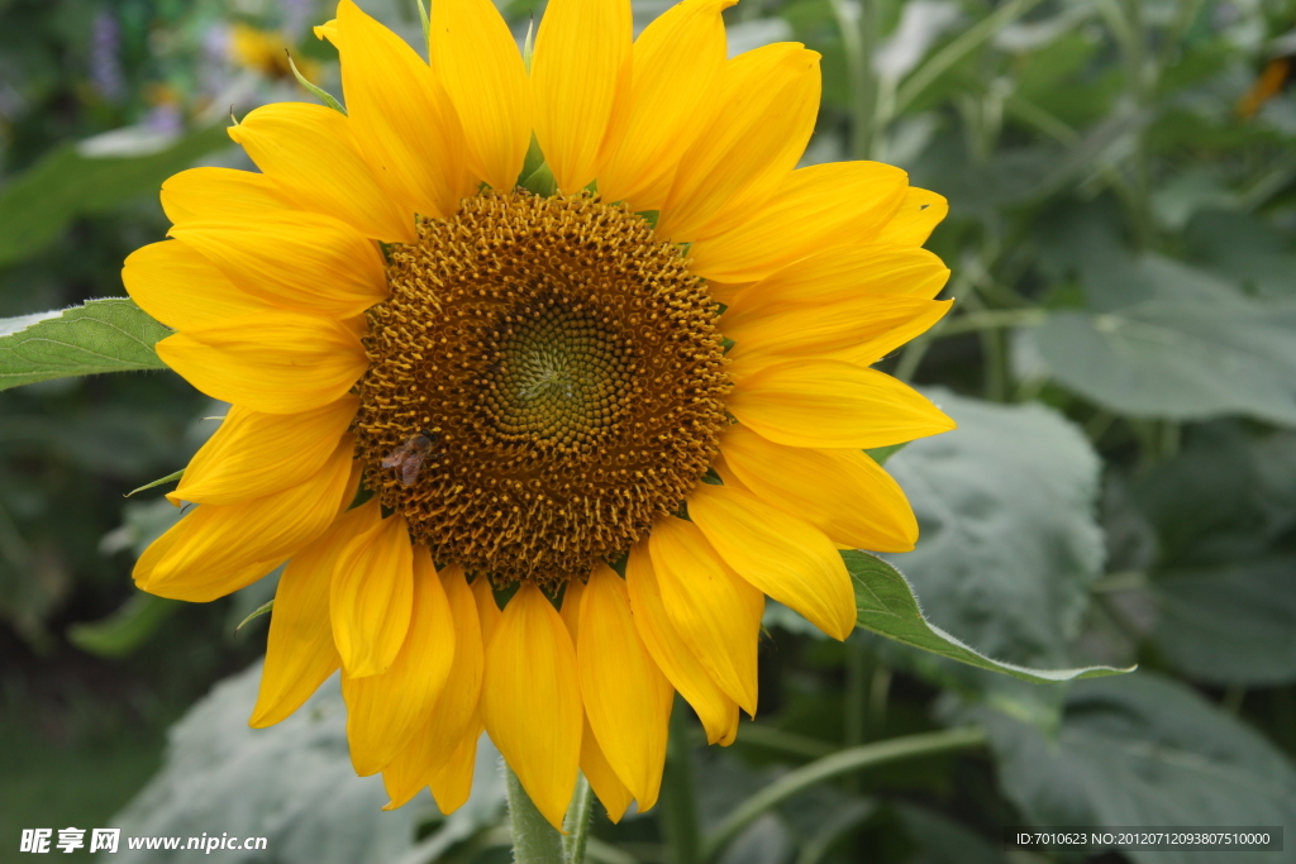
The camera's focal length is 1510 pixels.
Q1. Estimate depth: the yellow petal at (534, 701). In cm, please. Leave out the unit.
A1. 38.3

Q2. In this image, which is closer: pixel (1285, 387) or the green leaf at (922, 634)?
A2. green leaf at (922, 634)

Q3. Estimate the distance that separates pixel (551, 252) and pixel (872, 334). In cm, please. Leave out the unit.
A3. 9.0

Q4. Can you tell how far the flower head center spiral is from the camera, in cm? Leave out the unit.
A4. 41.9

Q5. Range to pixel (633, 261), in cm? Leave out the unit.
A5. 41.0

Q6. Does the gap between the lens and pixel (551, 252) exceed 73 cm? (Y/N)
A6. N

